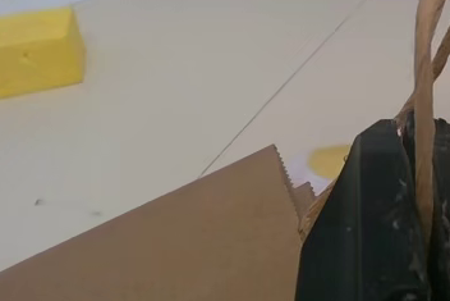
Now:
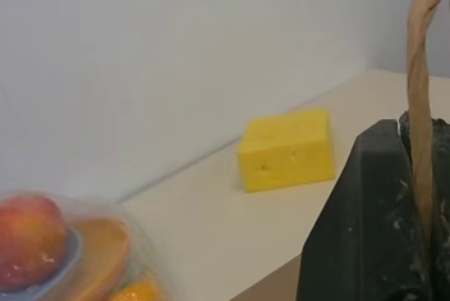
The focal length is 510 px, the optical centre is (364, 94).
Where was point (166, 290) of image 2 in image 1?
out of view
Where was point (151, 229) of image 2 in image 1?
out of view
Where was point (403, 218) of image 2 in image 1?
on the gripper
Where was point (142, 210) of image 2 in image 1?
out of view
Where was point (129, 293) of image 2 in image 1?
out of view
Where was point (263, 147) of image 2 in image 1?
out of view
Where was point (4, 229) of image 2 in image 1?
out of view
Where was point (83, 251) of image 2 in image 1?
out of view
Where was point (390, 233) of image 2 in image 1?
on the gripper
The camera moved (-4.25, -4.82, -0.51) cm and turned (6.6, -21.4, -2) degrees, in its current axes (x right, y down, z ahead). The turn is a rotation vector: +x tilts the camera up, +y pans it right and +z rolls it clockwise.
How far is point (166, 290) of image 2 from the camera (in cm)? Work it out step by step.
Same point in image 1: out of view, so can't triangulate
Depth by eye: about 41.8 cm
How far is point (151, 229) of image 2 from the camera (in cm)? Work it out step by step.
Same point in image 1: out of view, so can't triangulate
Depth by eye: about 51.3 cm
